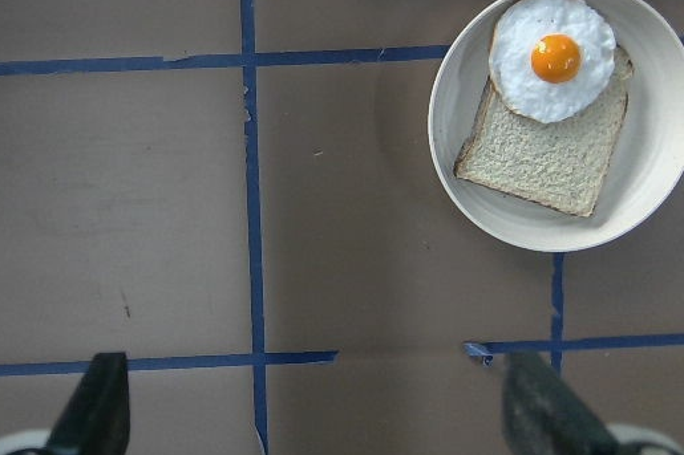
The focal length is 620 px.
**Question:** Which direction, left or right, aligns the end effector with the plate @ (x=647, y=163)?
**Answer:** Right.

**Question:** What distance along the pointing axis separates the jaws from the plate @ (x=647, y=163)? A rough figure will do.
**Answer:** ~0.31 meters.

